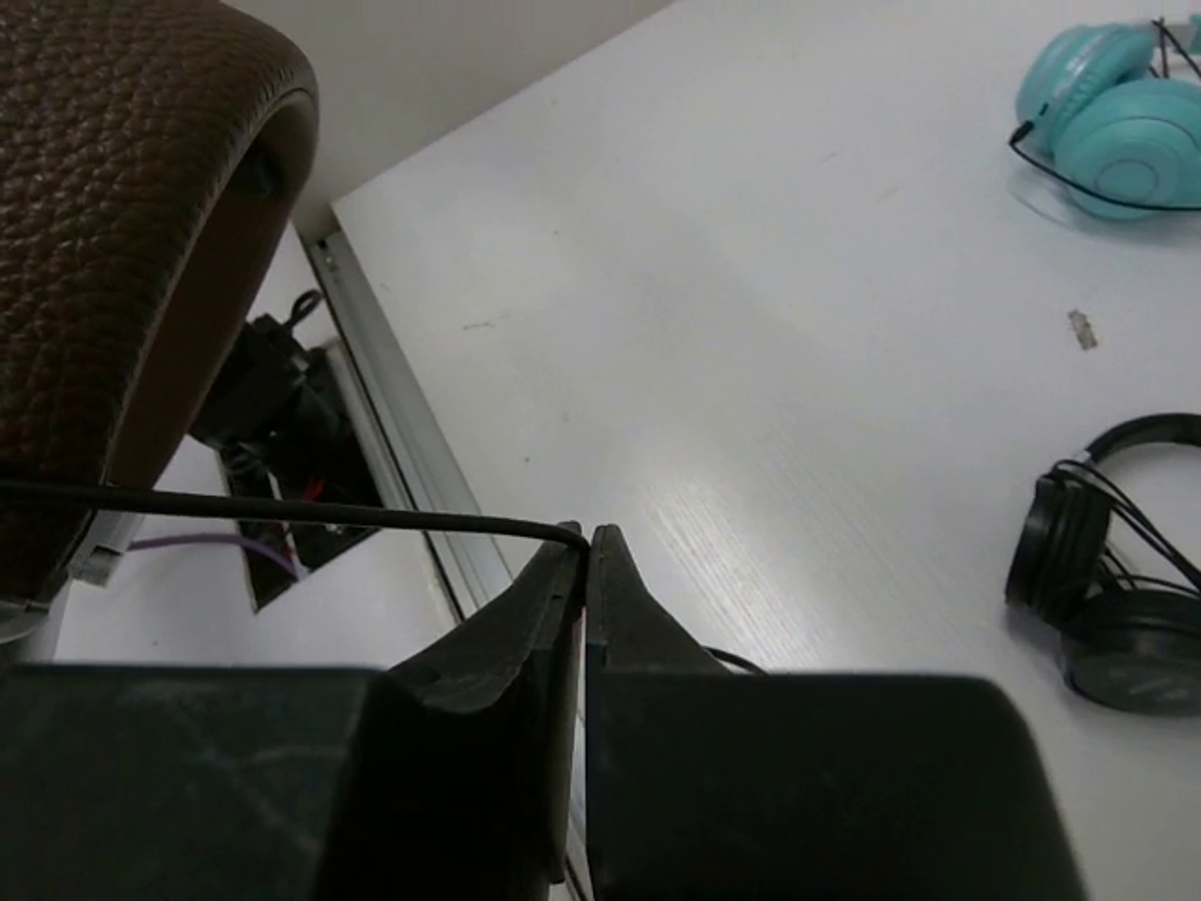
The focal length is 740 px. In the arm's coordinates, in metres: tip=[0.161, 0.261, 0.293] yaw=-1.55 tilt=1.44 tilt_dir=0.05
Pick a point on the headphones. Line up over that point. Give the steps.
Headphones: pixel (1128, 627)
Where the gripper would land: (756, 762)
Error right in the picture: about 0.169 m
Error up in the picture: about 0.036 m
Picture right, in the arm's axes = (cos(yaw), sin(yaw)) = (cos(-1.55), sin(-1.55)) = (0.021, -1.000)
Picture up, in the arm's axes = (-sin(yaw), cos(yaw)) = (1.000, 0.021)
Move = error right * picture right + error up * picture up = 0.169 * (0.021, -1.000) + 0.036 * (1.000, 0.021) = (0.040, -0.168) m
Target = tip + move = (0.161, 0.261) + (0.040, -0.168) = (0.201, 0.093) m
Distance to move = sqrt(0.040^2 + (-0.168)^2) = 0.173 m
Lined up to begin with (within 0.02 m)? 0.173 >= 0.02, so no
